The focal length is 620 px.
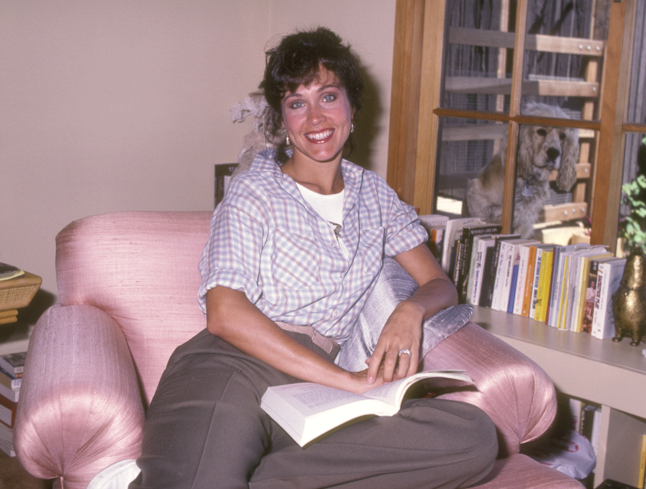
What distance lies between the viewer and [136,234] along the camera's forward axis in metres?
1.48

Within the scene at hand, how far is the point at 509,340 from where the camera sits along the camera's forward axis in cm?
168

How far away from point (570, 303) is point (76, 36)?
6.08ft

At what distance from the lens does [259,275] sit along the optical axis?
1290 mm

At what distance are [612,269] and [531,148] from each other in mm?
550

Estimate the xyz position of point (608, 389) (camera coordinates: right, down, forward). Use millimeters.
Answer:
(701, 357, 1513)

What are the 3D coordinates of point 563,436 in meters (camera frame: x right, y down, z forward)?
(0.72, 0.58, 1.85)

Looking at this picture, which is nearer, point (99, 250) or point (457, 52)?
point (99, 250)

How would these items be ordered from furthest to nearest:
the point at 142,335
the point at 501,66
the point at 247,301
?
the point at 501,66 > the point at 142,335 > the point at 247,301

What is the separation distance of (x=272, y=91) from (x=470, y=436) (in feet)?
2.87

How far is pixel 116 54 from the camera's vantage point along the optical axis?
2.28 m

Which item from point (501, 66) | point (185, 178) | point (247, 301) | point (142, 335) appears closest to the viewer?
point (247, 301)

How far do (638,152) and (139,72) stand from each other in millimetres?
1745

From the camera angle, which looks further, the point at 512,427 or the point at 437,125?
the point at 437,125

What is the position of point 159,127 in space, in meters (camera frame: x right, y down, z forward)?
(-0.64, -0.46, 2.43)

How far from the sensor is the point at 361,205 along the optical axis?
4.91ft

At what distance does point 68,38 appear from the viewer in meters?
2.15

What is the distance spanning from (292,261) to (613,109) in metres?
1.12

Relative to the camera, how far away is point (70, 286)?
1.42 m

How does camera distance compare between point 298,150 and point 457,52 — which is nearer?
point 298,150

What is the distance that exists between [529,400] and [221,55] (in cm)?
195

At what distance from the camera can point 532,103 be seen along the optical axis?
200cm

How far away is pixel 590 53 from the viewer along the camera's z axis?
183cm
